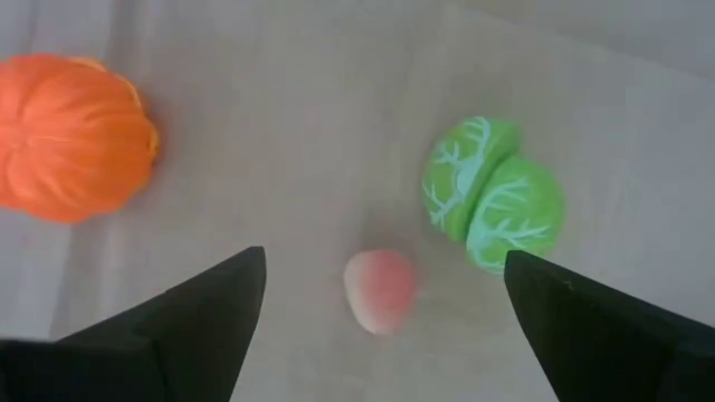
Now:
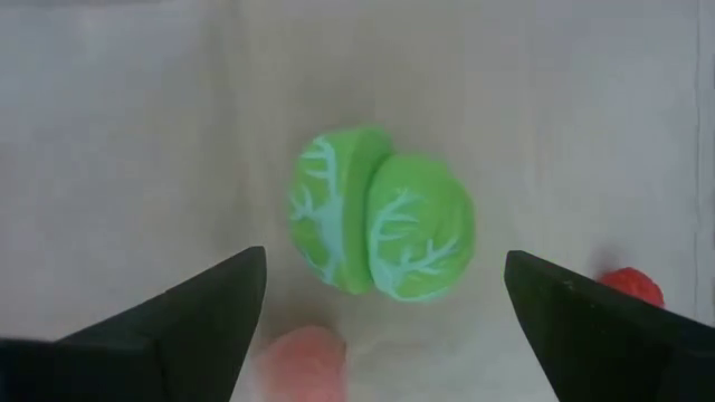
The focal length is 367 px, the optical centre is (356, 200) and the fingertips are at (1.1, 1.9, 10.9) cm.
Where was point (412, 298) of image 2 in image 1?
[489, 264]
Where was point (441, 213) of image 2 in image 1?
[543, 205]
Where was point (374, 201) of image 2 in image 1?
[496, 178]
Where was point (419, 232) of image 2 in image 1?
[522, 211]
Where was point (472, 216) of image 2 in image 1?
[562, 216]
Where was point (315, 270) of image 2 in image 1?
[432, 203]
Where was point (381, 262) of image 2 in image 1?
[480, 223]
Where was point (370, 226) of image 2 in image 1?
[485, 193]
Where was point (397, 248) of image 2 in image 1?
[499, 216]
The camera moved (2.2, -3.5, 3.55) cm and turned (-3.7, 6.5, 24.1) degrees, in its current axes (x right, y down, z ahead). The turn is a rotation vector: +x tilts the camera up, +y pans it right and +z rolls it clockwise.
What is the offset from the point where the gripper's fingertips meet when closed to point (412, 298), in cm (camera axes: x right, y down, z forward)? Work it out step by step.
In image 1: (489, 264)
Lens distortion: small
Without the rotation = (489, 264) rotated by (3.7, -6.5, -24.1) degrees = (453, 190)
Parallax in y = 190 - 298 = -108 px
Pixels from centre = 190 - 200 = -10 px
Depth = (focal length * move down - pixels from centre * move ahead) / parallax = (367 * (-3.5) - (-10) * 3.55) / (-108) = (-1284.5 - (-35.5)) / (-108) = -1249 / (-108) = 11.6 cm
Right of the camera = (x - centre x) * depth / focal length = (412 - 356) * 11.6 / 367 = 1.8 cm
Down from the camera = (y - centre y) * depth / focal length = (298 - 200) * 11.6 / 367 = 3.1 cm
From the fingertips = (right, down, depth) - fingertips = (1.8, 3.1, 11.6) - (1.1, 1.9, 10.9) = (0.7, 1.2, 0.7) cm
Between the fingers? maybe
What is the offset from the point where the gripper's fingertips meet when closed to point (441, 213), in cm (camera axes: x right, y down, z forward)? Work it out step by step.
In image 1: (543, 205)
Lens distortion: small
Without the rotation = (543, 205) rotated by (3.7, -6.5, -24.1) degrees = (477, 117)
Parallax in y = 117 - 213 = -96 px
Pixels from centre = 117 - 200 = -83 px
Depth = (focal length * move down - pixels from centre * move ahead) / parallax = (367 * (-3.5) - (-83) * 3.55) / (-96) = (-1284.5 - (-294.65)) / (-96) = -989.85 / (-96) = 10.3 cm
Right of the camera = (x - centre x) * depth / focal length = (441 - 356) * 10.3 / 367 = 2.4 cm
Down from the camera = (y - centre y) * depth / focal length = (213 - 200) * 10.3 / 367 = 0.4 cm
From the fingertips = (right, down, depth) - fingertips = (2.4, 0.4, 10.3) - (1.1, 1.9, 10.9) = (1.3, -1.5, -0.6) cm
Between the fingers? maybe
